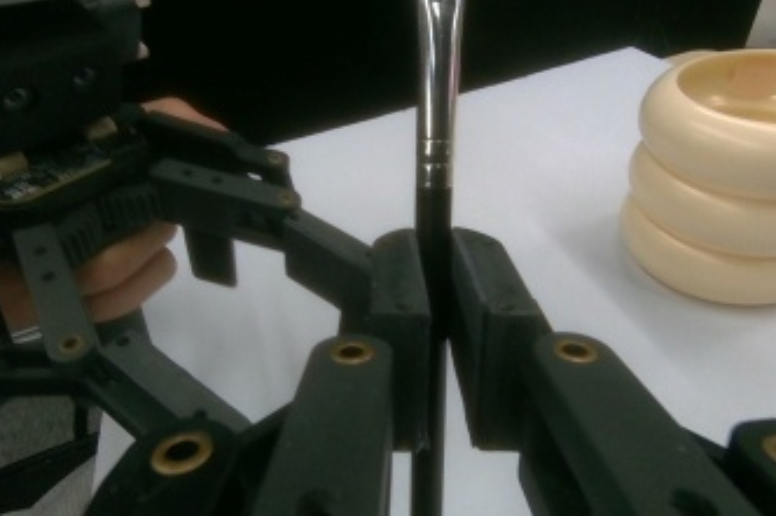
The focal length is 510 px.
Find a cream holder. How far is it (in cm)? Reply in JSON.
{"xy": [756, 159], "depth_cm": 20.5}
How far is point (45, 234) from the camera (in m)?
0.140
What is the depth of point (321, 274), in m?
0.157
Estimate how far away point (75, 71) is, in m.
0.151
